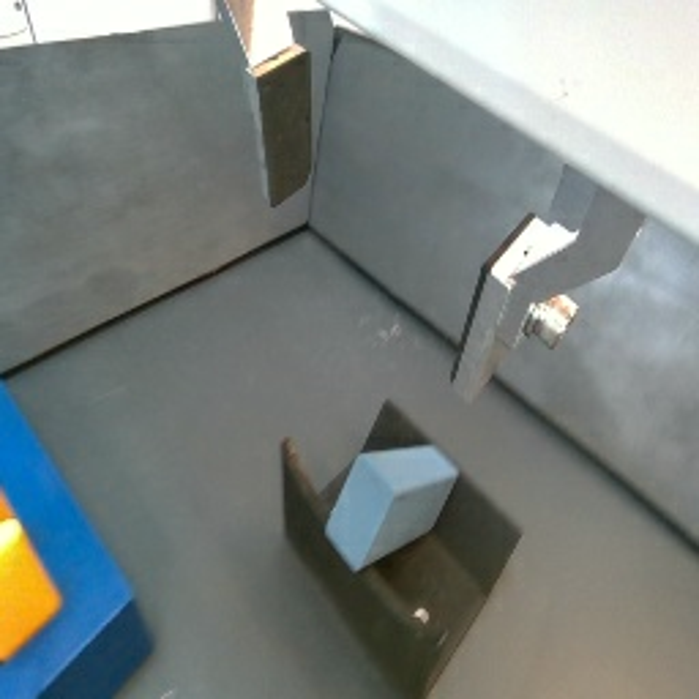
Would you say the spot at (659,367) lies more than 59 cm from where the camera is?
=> no
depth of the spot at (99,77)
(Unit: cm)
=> about 42.8 cm
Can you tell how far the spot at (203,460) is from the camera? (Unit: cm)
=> about 33.9 cm
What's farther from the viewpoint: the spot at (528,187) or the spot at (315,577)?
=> the spot at (528,187)
